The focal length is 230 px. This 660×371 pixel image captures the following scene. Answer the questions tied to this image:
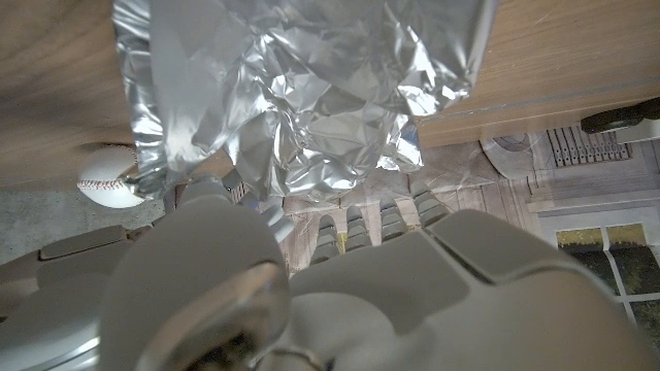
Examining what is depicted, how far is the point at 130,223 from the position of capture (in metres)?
0.76

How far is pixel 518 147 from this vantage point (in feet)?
1.66

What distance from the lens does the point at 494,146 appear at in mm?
521

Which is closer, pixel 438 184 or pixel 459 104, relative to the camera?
pixel 459 104

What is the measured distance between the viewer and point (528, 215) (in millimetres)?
481

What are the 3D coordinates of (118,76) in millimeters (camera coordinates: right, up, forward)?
(-133, 68, 148)

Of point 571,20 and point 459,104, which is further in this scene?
point 459,104

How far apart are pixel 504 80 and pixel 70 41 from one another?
0.32 metres

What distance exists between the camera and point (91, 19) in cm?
10.3

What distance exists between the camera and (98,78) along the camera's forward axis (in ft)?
0.48

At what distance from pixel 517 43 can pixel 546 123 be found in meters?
0.38

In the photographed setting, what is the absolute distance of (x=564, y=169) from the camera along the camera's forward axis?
0.48 m

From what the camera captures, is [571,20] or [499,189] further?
[499,189]

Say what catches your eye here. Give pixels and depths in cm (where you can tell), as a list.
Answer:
- baseball [111, 175]: 26.1 cm
- foil [321, 94]

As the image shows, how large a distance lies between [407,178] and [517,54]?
40.7cm

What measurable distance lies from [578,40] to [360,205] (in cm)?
47.5

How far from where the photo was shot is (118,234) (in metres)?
0.18

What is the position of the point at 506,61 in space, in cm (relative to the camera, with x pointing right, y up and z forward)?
(14.3, 9.4, 18.1)
